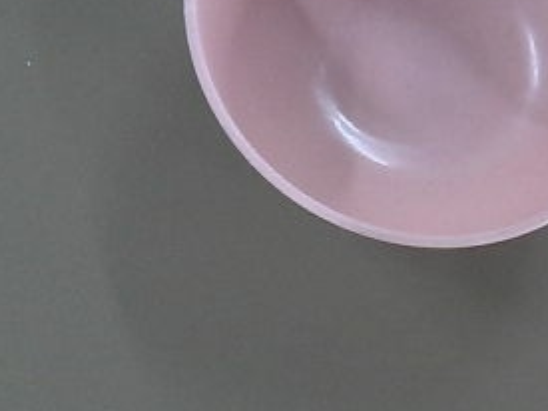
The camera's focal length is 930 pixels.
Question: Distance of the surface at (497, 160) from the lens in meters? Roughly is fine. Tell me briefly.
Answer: 0.28 metres from the camera.

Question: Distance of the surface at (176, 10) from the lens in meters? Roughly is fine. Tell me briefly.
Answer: 0.30 metres from the camera.

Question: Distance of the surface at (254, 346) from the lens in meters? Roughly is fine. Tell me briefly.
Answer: 0.29 metres from the camera.

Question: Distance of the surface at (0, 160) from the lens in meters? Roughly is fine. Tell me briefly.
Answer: 0.30 metres from the camera.

